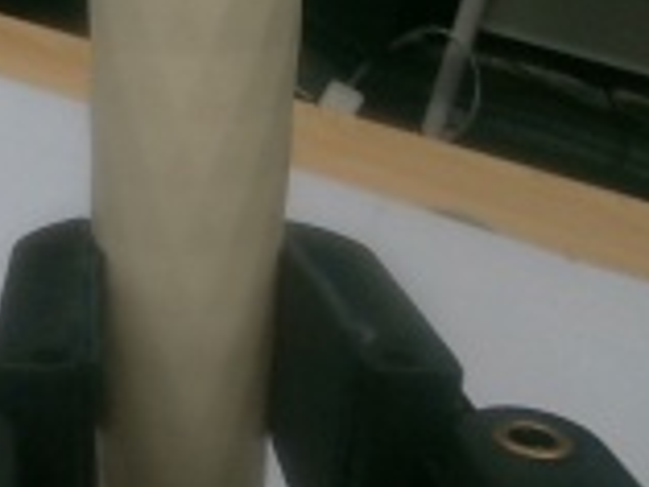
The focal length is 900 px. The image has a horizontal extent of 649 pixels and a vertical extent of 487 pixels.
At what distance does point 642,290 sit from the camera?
0.402 meters

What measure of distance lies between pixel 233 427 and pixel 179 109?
0.115 feet

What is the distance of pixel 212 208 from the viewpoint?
0.088 metres

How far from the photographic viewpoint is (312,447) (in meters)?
0.088

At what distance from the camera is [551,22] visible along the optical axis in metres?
1.664

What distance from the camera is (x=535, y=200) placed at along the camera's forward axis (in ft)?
1.545

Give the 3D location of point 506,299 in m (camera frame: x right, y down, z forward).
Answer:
(0.069, 0.023, 0.382)

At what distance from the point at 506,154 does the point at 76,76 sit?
1.304m

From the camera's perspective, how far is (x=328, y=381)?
0.277 feet

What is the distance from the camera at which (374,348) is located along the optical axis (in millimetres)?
80

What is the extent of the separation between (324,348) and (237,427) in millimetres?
18

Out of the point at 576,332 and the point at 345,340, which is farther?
the point at 576,332

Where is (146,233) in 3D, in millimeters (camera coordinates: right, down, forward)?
(-18, -1, 89)

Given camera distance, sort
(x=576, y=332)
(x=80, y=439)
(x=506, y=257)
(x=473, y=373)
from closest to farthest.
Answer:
(x=80, y=439)
(x=473, y=373)
(x=576, y=332)
(x=506, y=257)

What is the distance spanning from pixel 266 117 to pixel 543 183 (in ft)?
1.361

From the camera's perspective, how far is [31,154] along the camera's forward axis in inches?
15.95

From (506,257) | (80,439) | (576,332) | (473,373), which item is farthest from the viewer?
(506,257)

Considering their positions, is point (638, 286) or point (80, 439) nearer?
point (80, 439)

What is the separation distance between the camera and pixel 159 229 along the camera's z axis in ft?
0.289

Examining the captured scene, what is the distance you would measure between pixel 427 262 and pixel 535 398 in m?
0.077

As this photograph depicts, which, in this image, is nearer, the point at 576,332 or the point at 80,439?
the point at 80,439

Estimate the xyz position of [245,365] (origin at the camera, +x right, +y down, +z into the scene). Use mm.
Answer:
(-8, 13, 96)

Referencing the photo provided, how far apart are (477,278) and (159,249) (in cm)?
31.0
